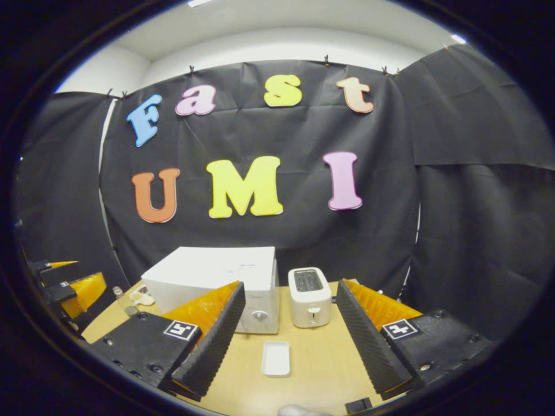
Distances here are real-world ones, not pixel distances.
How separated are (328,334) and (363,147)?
89.1 centimetres

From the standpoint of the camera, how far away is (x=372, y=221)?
0.830m

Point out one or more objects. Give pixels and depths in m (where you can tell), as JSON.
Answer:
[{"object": "white toaster", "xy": [309, 296], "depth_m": 0.473}, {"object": "divided snack plate", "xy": [143, 298], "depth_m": 0.565}, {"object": "small white rectangular dish", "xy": [276, 357]}, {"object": "microwave", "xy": [212, 274], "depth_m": 0.472}]

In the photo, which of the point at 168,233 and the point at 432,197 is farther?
the point at 168,233

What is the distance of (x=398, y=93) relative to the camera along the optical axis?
0.696m

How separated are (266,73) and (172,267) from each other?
44.38 inches

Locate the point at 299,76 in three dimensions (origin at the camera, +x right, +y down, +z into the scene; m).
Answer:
(0.114, -0.826, 0.773)

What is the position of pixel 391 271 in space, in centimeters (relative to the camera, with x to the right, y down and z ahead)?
(64.0, 40.3, 85.0)

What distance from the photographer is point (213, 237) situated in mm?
861

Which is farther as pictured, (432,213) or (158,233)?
(158,233)

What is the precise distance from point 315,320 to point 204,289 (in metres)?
0.345

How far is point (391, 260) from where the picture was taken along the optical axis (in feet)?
2.760

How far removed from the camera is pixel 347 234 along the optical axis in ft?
2.782

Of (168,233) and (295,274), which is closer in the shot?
(295,274)

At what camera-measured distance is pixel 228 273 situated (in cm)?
48.2

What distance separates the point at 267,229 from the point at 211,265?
1.257 ft

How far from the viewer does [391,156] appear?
78.4 centimetres

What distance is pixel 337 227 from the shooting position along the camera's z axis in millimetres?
846
